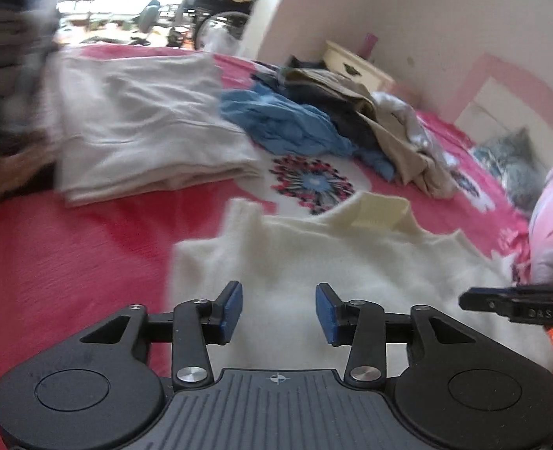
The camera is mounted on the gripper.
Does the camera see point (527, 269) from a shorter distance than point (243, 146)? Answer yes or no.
No
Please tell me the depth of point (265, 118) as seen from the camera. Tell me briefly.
39.8 centimetres.
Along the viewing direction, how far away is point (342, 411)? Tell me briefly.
5.1 centimetres.
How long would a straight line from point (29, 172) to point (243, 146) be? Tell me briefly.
Just about 23.5 centimetres.
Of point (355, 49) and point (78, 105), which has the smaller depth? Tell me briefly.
I'd say point (78, 105).
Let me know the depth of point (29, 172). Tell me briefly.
The camera is 19.2 centimetres from point (29, 172).
